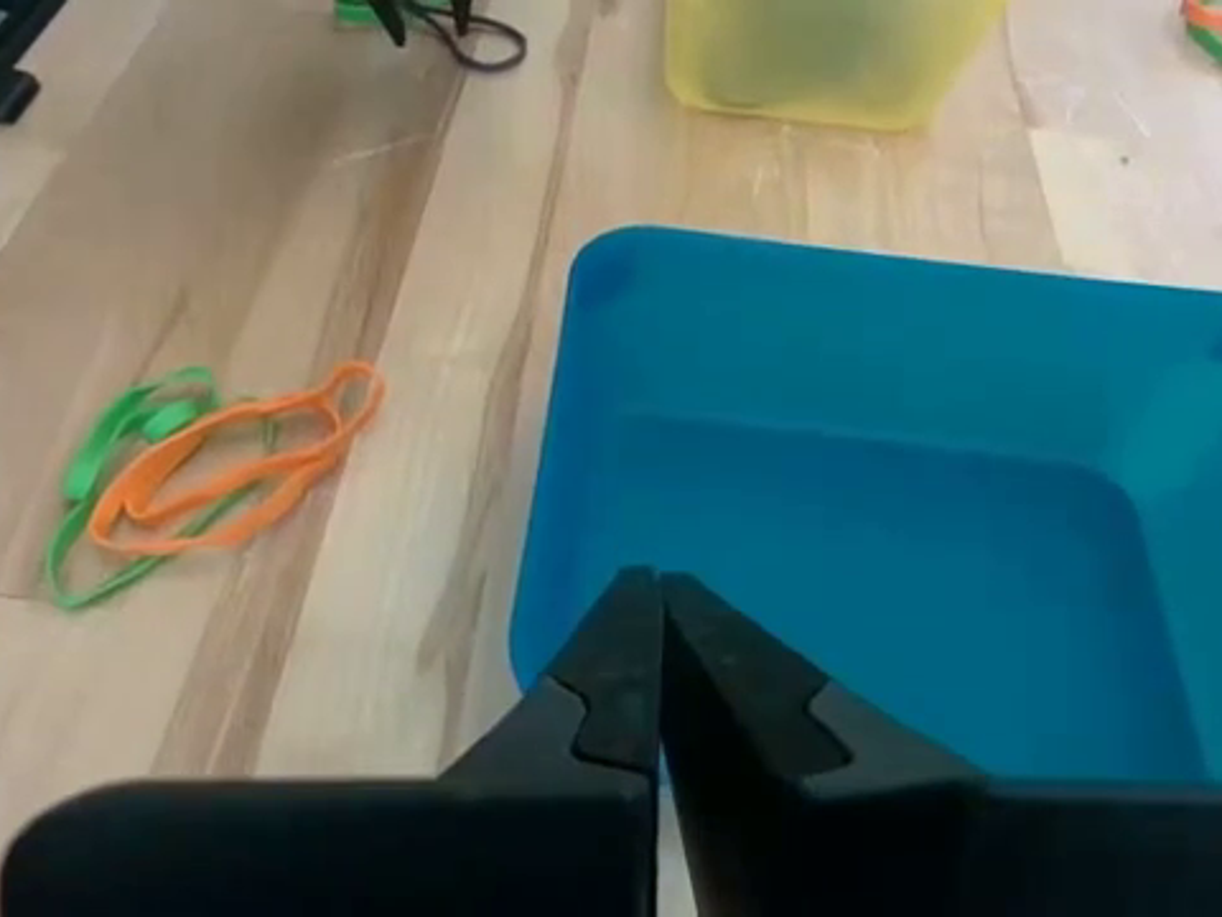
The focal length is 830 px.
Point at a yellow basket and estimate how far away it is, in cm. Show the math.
Position in the image: (841, 62)
Opposite edges: (668, 64), (961, 64)
Span in the image = 961 − 668 = 293 px
Real span ≈ 11.1 cm
Depth = focal length × real span ÷ span in the image = 830 × 11.1 ÷ 293 = 31.4 cm
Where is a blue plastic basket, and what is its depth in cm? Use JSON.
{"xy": [1022, 482], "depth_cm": 25.2}
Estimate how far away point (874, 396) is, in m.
0.26
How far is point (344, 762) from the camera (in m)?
0.20
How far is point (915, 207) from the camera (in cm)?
31.6
